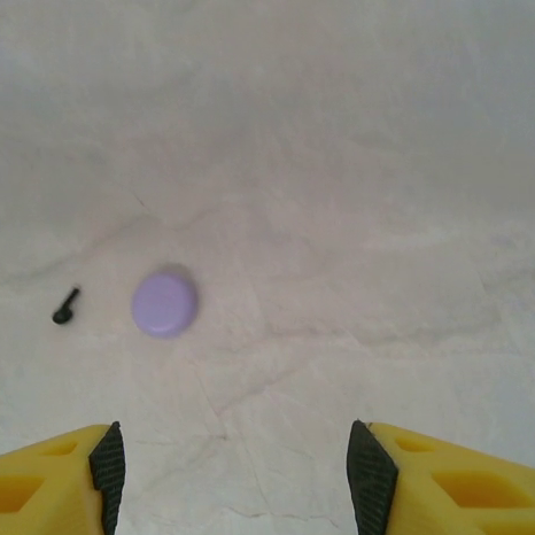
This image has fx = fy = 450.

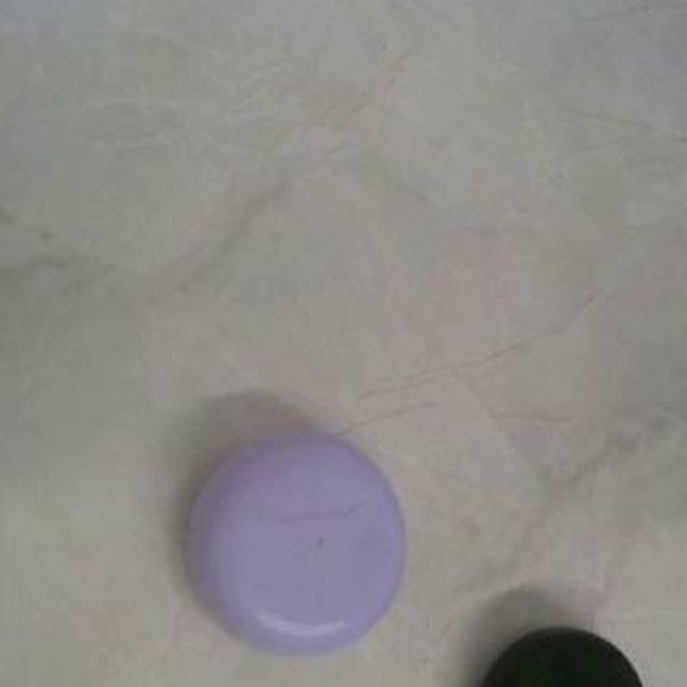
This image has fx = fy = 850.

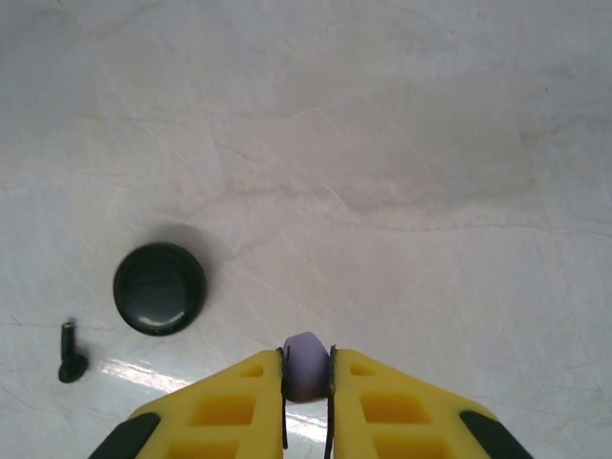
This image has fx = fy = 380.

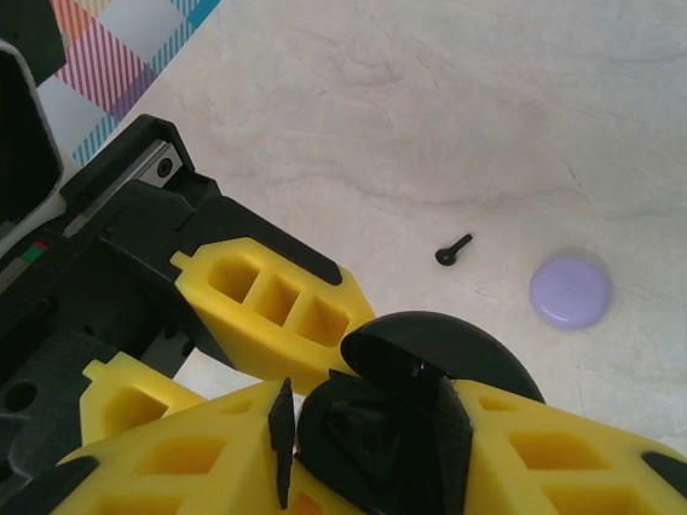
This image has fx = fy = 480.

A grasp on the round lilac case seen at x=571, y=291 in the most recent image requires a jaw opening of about 4.9 cm.
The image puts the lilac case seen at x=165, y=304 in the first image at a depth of 33.5 cm.
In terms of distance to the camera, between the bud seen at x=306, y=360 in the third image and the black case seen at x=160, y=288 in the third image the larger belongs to the black case.
